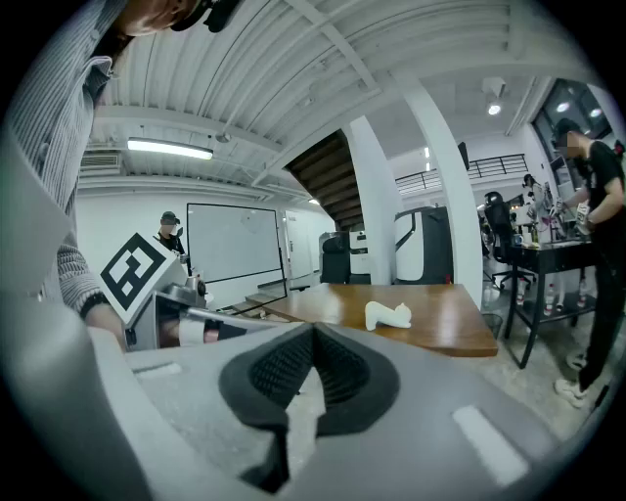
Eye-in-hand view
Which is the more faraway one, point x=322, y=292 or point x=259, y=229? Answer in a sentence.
It's point x=259, y=229.
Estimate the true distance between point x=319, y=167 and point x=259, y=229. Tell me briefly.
Somewhere around 1.69 meters.
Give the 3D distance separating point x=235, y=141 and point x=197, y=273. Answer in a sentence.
I get 2.11 meters.
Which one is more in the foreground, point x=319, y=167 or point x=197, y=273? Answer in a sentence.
The closer one is point x=197, y=273.
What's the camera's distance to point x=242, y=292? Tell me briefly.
3.11 meters, roughly.
